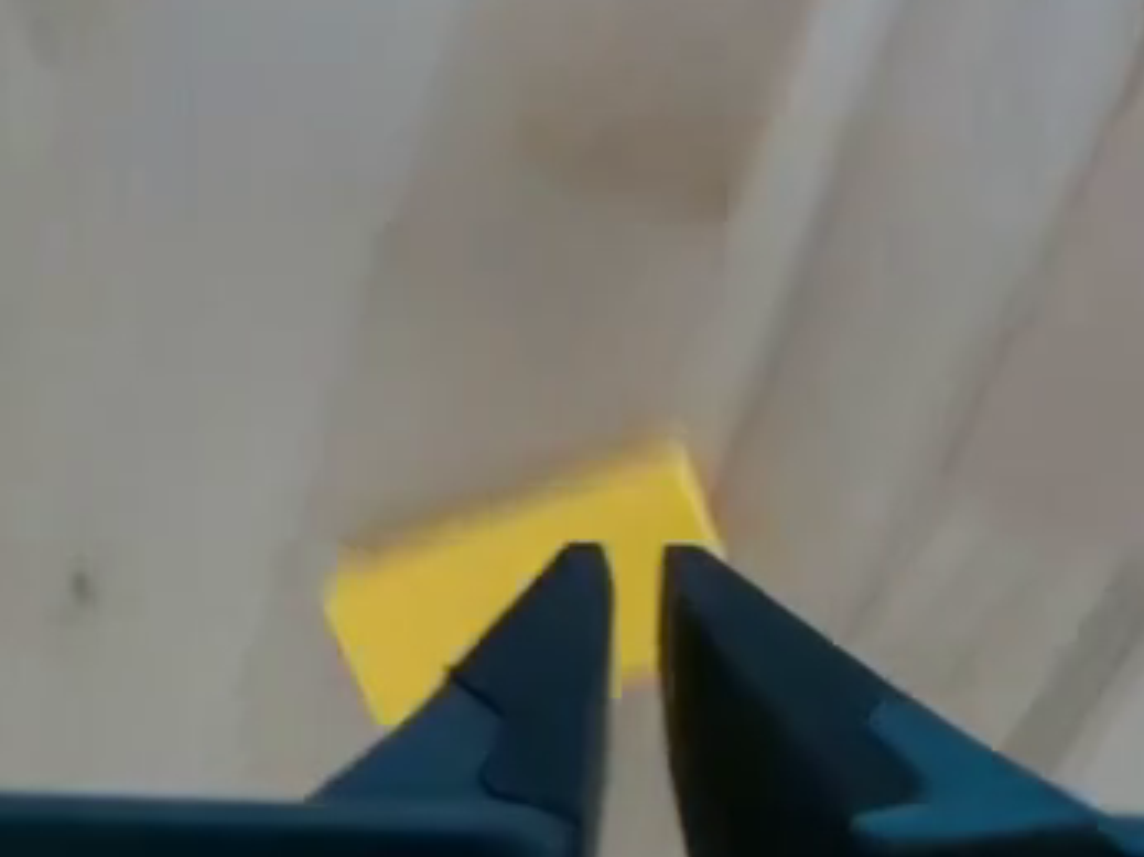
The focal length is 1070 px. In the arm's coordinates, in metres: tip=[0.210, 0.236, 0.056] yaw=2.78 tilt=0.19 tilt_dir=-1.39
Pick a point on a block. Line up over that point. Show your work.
Block: pixel (448, 593)
Spot straight below the gripper: (630, 450)
Offset right in the picture ≈ -0.029 m
Offset up in the picture ≈ -0.024 m
Picture right, in the arm's axes = (cos(yaw), sin(yaw)) = (cos(2.78), sin(2.78)) = (-0.935, 0.354)
Picture up, in the arm's axes = (-sin(yaw), cos(yaw)) = (-0.354, -0.935)
Move = offset right × picture right + offset up × picture up = -0.029 × (-0.935, 0.354) + (-0.024) × (-0.354, -0.935) = (0.036, 0.012) m
New position = tip + move = (0.210, 0.236) + (0.036, 0.012) = (0.246, 0.248) m
Length of the move = √(0.036² + 0.012²) = 0.038 m
Lined up to begin with (within 0.02 m)? 0.038 ≥ 0.02, so no
